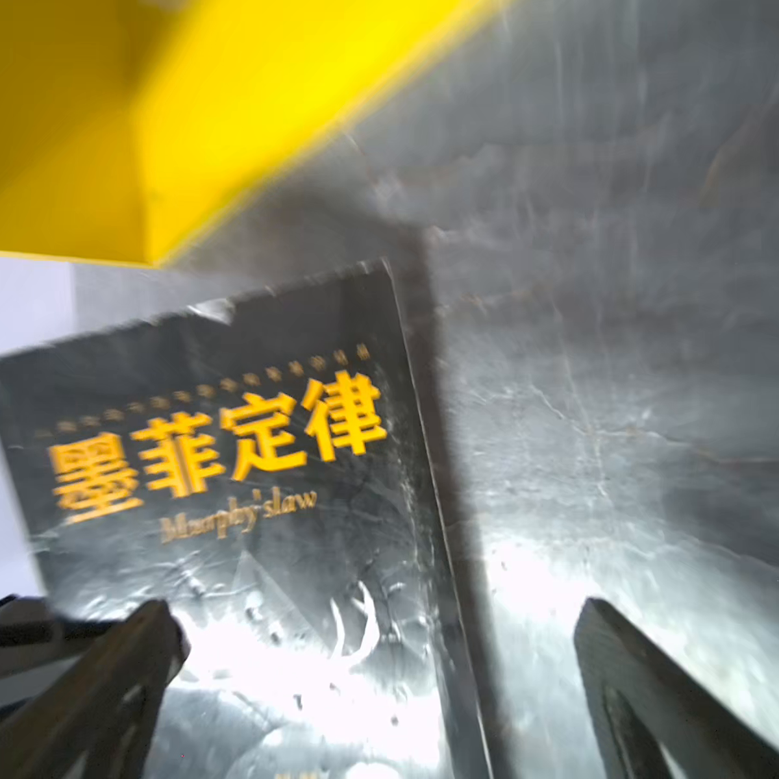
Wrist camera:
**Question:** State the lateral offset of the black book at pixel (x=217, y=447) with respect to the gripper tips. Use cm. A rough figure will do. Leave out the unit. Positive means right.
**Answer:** -5

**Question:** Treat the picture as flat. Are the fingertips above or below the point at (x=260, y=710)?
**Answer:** above

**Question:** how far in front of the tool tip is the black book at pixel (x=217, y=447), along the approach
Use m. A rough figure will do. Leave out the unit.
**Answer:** 0.07

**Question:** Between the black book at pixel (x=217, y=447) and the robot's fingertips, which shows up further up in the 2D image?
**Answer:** the black book at pixel (x=217, y=447)

